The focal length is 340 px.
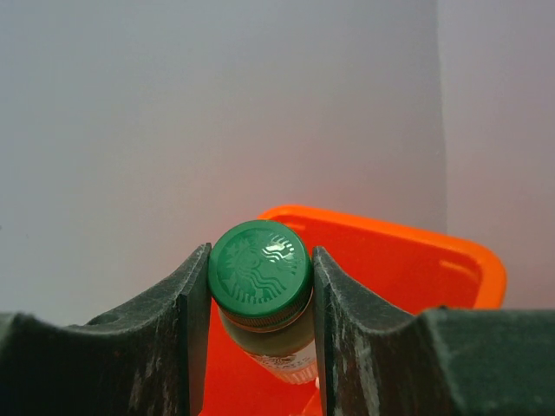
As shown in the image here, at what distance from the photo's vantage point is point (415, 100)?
1.650 ft

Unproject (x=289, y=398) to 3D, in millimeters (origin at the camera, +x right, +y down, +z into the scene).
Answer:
(13, 268, 482)

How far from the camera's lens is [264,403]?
45.1cm

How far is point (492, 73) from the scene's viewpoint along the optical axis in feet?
1.366

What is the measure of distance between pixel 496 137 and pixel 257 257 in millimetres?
445

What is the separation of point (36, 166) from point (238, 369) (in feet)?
1.146

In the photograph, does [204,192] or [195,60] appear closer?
[195,60]

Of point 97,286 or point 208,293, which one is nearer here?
point 208,293

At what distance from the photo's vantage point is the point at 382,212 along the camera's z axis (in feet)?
1.920

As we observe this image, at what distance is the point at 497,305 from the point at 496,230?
282 mm

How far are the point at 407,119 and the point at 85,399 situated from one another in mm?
540

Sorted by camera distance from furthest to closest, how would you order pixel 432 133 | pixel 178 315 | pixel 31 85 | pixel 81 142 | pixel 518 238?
1. pixel 432 133
2. pixel 518 238
3. pixel 81 142
4. pixel 31 85
5. pixel 178 315

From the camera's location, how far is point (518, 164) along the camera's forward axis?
42.6cm

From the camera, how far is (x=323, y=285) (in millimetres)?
109

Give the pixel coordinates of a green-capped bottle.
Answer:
(261, 264)

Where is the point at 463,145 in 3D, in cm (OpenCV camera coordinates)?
(27.5, -9.8, 50.7)

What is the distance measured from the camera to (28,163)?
0.393 m

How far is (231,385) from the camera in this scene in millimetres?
423
